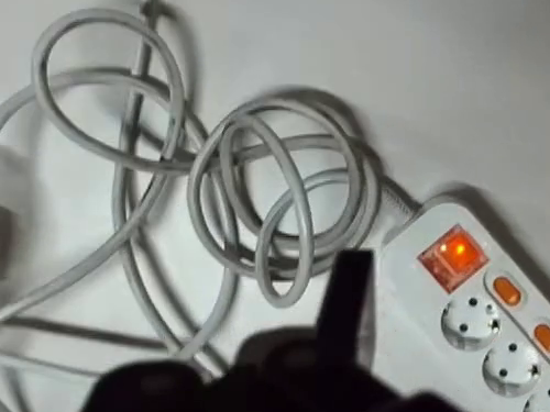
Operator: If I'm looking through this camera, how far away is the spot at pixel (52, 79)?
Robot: 551 millimetres.
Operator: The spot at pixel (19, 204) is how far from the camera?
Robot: 587 millimetres.
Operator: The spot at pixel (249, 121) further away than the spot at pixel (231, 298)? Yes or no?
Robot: No.
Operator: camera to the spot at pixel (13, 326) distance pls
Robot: 599 millimetres.
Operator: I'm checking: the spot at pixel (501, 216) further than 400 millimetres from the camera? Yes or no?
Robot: Yes.
